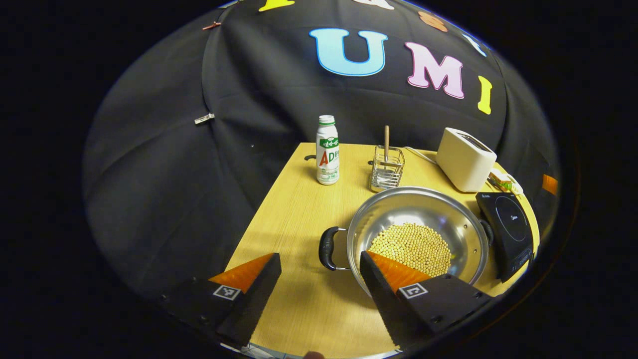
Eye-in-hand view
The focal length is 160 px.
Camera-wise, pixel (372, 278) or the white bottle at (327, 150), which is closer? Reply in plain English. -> Pretty sure it's pixel (372, 278).
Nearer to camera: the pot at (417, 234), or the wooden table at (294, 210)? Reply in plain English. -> It looks like the pot is nearer.
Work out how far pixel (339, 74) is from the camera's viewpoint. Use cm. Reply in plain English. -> The depth is 50.6 centimeters.
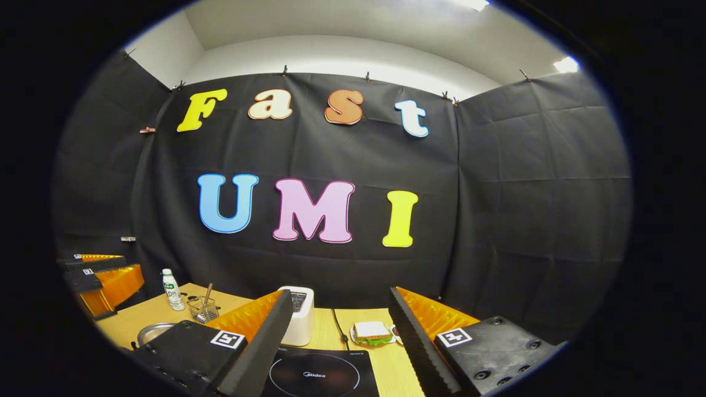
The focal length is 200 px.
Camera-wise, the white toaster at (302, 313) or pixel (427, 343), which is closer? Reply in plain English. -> Pretty sure it's pixel (427, 343).
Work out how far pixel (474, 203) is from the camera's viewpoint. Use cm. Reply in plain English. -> The depth is 94.5 centimeters.
